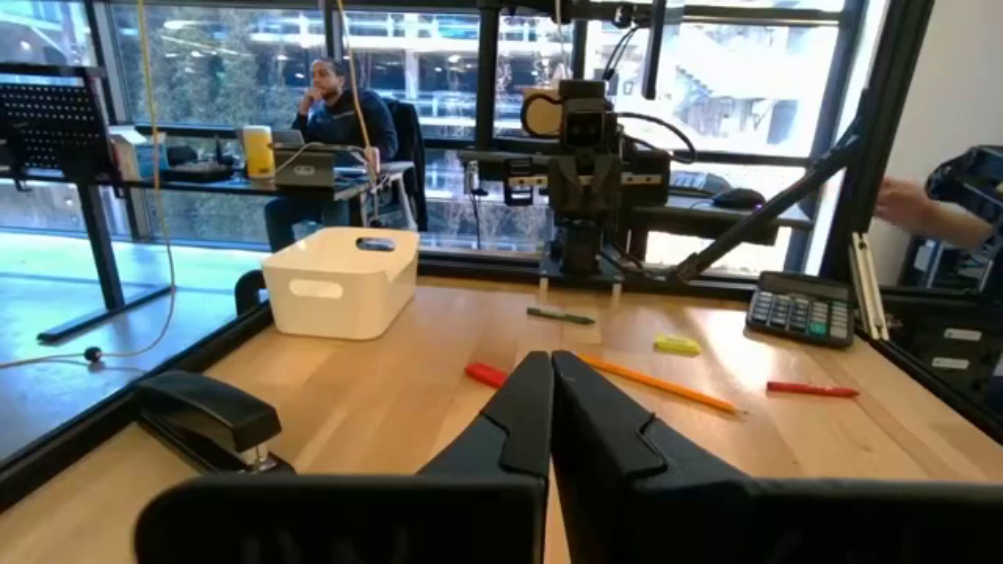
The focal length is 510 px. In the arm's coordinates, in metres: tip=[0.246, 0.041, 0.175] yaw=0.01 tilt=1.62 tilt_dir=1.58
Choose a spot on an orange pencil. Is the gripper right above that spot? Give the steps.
Orange pencil: at (663, 384)
Where the gripper would land: below the picture
Gap right in the picture ≈ 0.151 m
Gap up in the picture ≈ 0.343 m
Picture right, in the arm's axes = (cos(yaw), sin(yaw)) = (cos(0.01), sin(0.01)) = (1.000, 0.010)
Picture up, in the arm's axes = (-sin(yaw), cos(yaw)) = (-0.010, 1.000)
Move = gap right · picture right + gap up · picture up = 0.151 · (1.000, 0.010) + 0.343 · (-0.010, 1.000) = (0.148, 0.345) m
Goal = tip + move = (0.246, 0.041) + (0.148, 0.345) = (0.394, 0.386) m
Distance to move = √(0.148² + 0.345²) = 0.375 m
Lined up (within 0.02 m)? 0.375 ≥ 0.02, so no
